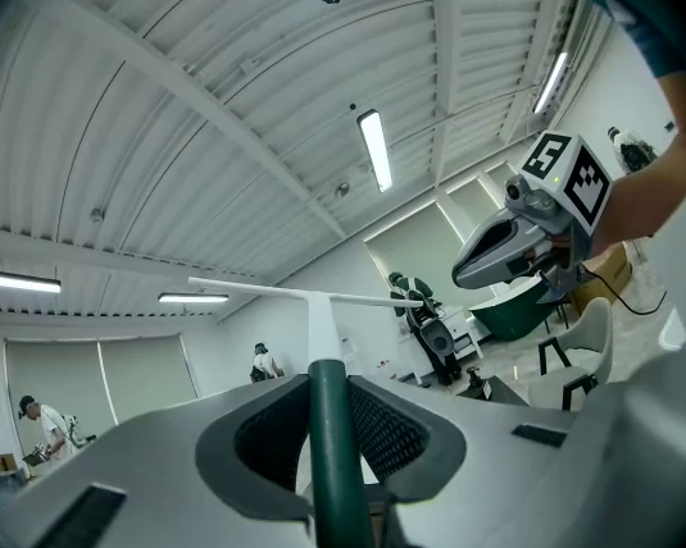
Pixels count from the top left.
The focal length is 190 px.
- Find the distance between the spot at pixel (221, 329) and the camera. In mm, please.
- Roughly 4699 mm from the viewpoint.
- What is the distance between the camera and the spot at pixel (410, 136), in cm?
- That's 196.8 cm.
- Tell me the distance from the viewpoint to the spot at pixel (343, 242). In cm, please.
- 400.1 cm.
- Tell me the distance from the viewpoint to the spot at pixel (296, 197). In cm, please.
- 244.8 cm.
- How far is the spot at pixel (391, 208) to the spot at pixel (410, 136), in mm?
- They're about 1627 mm apart.
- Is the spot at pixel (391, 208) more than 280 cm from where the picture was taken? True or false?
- True.
